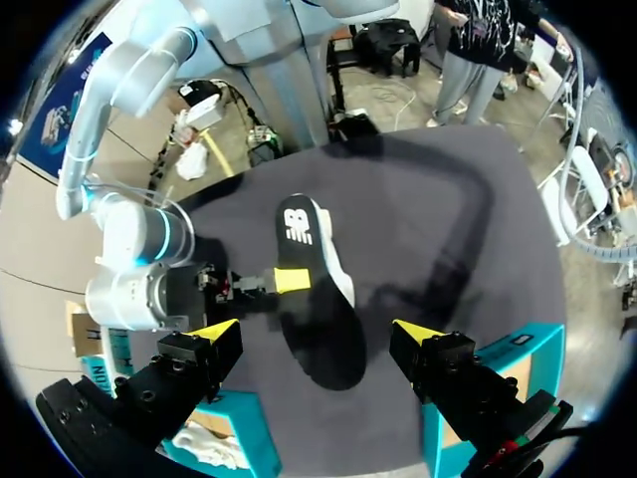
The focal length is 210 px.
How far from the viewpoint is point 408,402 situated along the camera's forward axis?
35.5cm

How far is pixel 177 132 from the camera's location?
1.785 meters

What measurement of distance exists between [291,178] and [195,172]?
1595 mm

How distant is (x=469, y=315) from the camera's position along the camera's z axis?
37.9 centimetres

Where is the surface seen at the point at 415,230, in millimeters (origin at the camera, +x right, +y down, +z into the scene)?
(233, -32, 458)

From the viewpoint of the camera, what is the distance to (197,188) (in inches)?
66.25

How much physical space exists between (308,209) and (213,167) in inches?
72.72

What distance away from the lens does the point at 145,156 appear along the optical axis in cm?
172.9

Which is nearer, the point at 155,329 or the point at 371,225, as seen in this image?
the point at 155,329

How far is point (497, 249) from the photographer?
39.6 centimetres

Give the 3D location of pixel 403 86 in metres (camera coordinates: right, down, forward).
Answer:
(0.866, -1.578, 1.530)

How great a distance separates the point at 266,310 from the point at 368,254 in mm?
278

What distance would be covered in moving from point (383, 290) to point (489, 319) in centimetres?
29.6

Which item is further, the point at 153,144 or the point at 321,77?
the point at 153,144

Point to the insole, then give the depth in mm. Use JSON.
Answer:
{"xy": [304, 250], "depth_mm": 255}

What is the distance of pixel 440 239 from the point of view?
1.440 feet

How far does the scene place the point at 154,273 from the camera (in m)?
0.213

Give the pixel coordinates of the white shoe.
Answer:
[340, 272]
